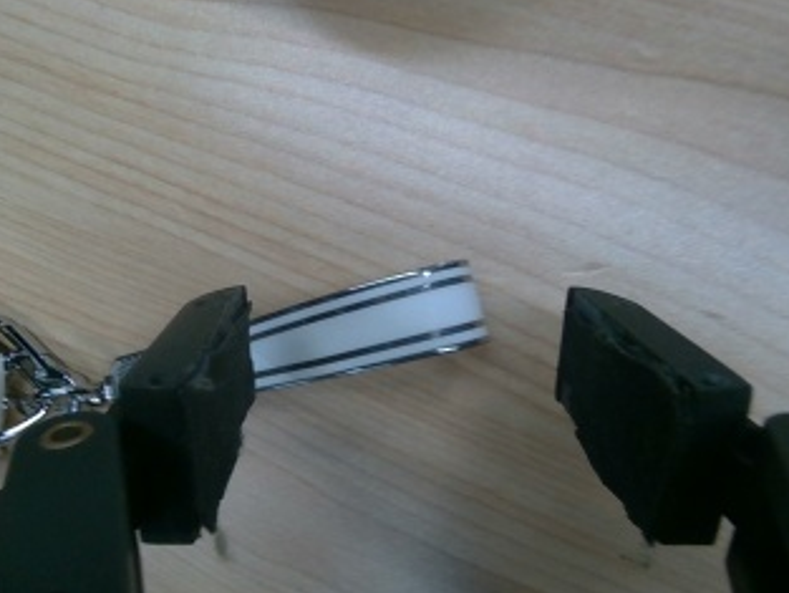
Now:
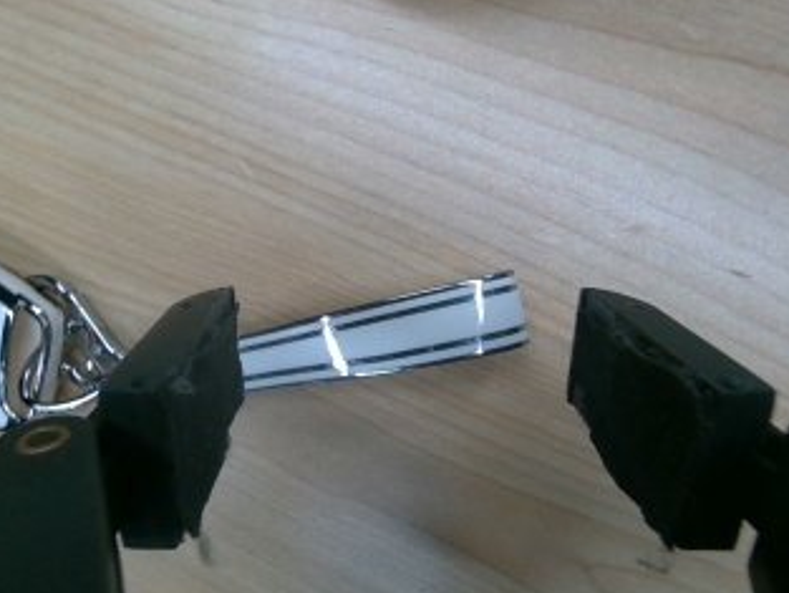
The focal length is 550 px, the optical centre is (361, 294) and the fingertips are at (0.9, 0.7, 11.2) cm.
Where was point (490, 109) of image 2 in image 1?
[428, 142]
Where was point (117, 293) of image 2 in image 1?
[57, 343]
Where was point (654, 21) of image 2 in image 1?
[601, 41]
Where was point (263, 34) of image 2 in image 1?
[198, 75]
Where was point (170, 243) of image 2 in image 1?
[107, 291]
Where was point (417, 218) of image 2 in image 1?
[353, 259]
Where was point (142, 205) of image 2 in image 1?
[81, 252]
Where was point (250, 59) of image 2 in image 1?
[186, 101]
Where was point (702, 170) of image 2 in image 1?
[663, 199]
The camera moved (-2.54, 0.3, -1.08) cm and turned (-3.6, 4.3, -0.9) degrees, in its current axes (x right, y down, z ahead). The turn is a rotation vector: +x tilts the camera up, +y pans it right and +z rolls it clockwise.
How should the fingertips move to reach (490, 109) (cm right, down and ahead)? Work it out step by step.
Same point in image 1: (428, 142)
Lens distortion: small
Corrected for the turn = (428, 142) rotated by (3.6, -4.3, 0.9) degrees = (390, 106)
Disparity in x = 390 - 490 = -100 px
Pixels from centre = 390 - 361 = 29 px
Depth = (focal length × move right - pixels from centre × move ahead) / disparity = (550 × (-2.54) - 29 × (-1.08)) / (-100) = (-1397 - (-31.32)) / (-100) = -1365.68 / (-100) = 13.7 cm
Right of the camera = (x - centre x) × depth / focal length = (490 - 361) × 13.7 / 550 = 3.2 cm
Down from the camera = (y - centre y) × depth / focal length = (109 - 294) × 13.7 / 550 = -4.6 cm
Offset = (right, down, depth) - fingertips = (3.2, -4.6, 13.7) - (0.9, 0.7, 11.2) = (2.3, -5.3, 2.5) cm
Would the fingertips close on that exact spot? no
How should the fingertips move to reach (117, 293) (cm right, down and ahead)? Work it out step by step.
Same point in image 1: (57, 343)
Lens distortion: small
Corrected for the turn = (57, 343) rotated by (3.6, -4.3, 0.9) degrees = (1, 304)
Disparity in x = 1 - 117 = -116 px
Pixels from centre = 1 - 361 = -360 px
Depth = (focal length × move right - pixels from centre × move ahead) / disparity = (550 × (-2.54) - (-360) × (-1.08)) / (-116) = (-1397 - 388.8) / (-116) = -1785.8 / (-116) = 15.4 cm
Right of the camera = (x - centre x) × depth / focal length = (117 - 361) × 15.4 / 550 = -6.8 cm
Down from the camera = (y - centre y) × depth / focal length = (293 - 294) × 15.4 / 550 = 0.0 cm
Offset = (right, down, depth) - fingertips = (-6.8, 0.0, 15.4) - (0.9, 0.7, 11.2) = (-7.7, -0.7, 4.2) cm
Would the fingertips close on that exact spot? no
